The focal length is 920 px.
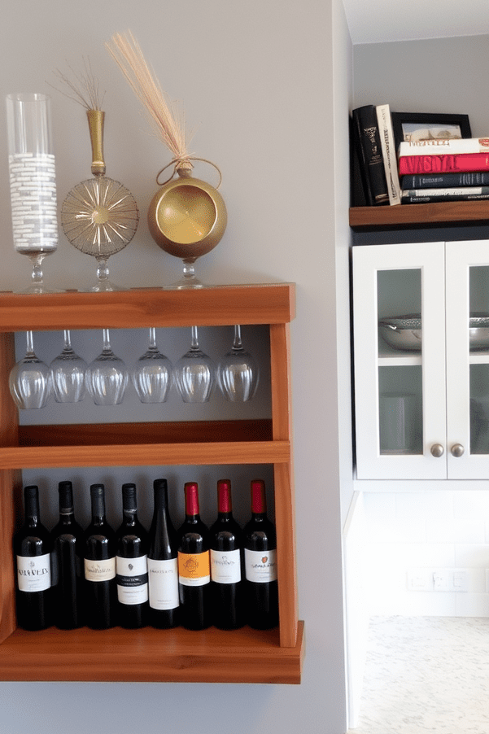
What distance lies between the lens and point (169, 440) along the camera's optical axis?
1848 millimetres

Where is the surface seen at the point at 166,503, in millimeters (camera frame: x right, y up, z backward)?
(-159, -277, -1844)

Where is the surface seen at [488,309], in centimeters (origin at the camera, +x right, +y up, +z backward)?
(59, 14, -227)

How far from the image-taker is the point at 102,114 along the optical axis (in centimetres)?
174

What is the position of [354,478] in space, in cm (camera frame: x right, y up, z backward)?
(27, -28, -231)

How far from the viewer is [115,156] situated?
1.85m

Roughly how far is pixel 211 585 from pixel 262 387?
1.36ft

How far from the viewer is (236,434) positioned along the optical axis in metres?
1.85

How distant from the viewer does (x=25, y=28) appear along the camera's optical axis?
6.04 ft

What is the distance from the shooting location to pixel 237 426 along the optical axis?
1.87 meters

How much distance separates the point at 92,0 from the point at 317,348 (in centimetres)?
82

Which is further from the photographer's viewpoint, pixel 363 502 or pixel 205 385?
pixel 363 502

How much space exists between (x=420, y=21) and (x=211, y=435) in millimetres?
1199

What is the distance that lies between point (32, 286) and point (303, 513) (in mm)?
704

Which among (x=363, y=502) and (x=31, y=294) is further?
(x=363, y=502)

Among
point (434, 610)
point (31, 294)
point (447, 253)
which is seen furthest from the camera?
point (434, 610)

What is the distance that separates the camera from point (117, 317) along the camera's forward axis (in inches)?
65.0

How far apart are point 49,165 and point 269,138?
1.42ft

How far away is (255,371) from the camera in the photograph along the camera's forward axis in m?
1.85

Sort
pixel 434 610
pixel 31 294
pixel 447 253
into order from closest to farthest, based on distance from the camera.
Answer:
pixel 31 294 → pixel 447 253 → pixel 434 610

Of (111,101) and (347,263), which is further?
(347,263)

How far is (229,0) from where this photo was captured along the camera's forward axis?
181cm

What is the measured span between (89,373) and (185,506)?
0.34 metres
